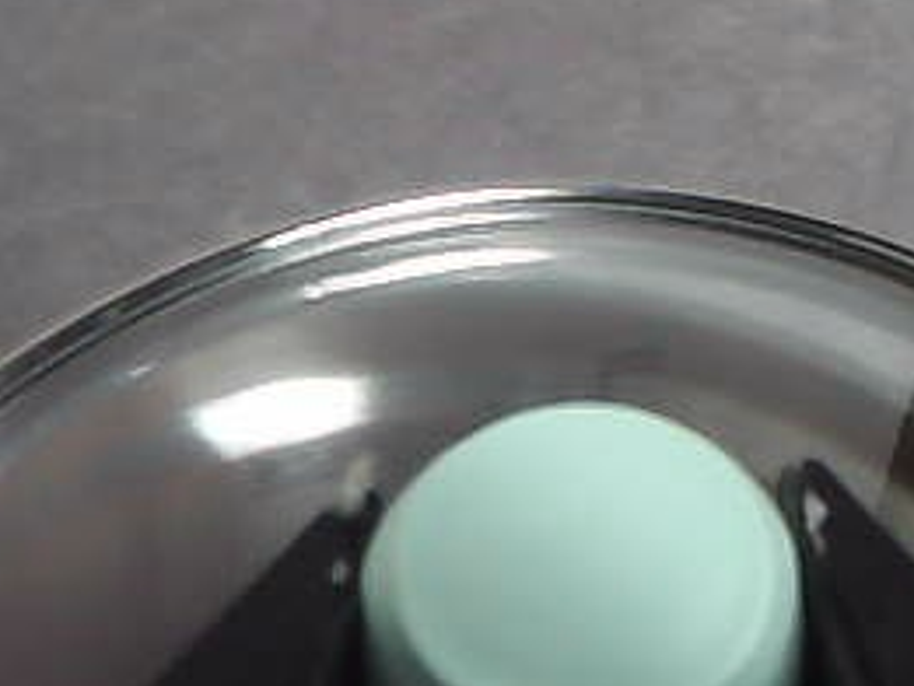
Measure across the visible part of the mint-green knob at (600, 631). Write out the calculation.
Actual span: about 2.8 cm
Edge pixels: (369, 631), (796, 631)
Span in the image = 796 - 369 = 427 px
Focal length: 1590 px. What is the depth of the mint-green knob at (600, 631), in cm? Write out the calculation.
Depth = focal length * actual span / span in the image = 1590 * 2.8 / 427 = 10.4 cm
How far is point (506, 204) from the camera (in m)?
0.192
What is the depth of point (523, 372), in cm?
18.4
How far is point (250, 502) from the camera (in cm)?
17.6
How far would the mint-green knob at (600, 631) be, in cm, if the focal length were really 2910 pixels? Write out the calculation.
Depth = focal length * actual span / span in the image = 2910 * 2.8 / 427 = 19.1 cm
